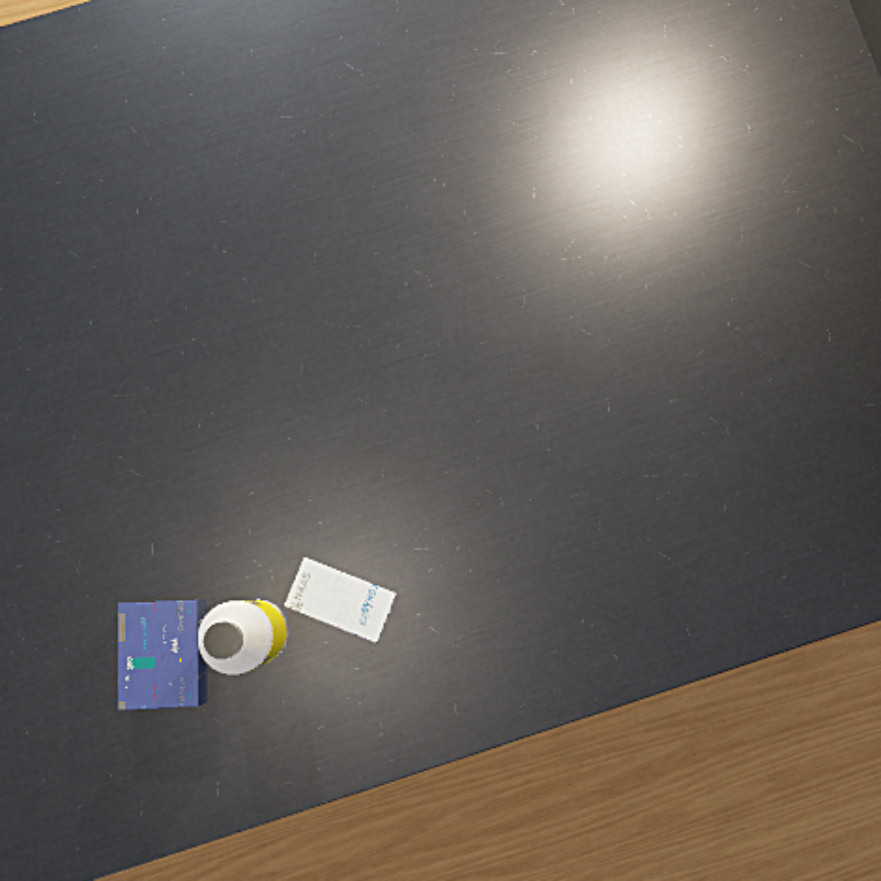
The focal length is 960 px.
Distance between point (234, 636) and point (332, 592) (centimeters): 15.0
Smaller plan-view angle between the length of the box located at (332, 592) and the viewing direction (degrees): 67
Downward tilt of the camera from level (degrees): 81
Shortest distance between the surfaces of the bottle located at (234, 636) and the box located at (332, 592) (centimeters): 0.7
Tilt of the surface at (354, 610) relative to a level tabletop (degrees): 0
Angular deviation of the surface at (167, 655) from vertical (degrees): 90
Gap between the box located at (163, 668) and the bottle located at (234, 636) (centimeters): 1.8
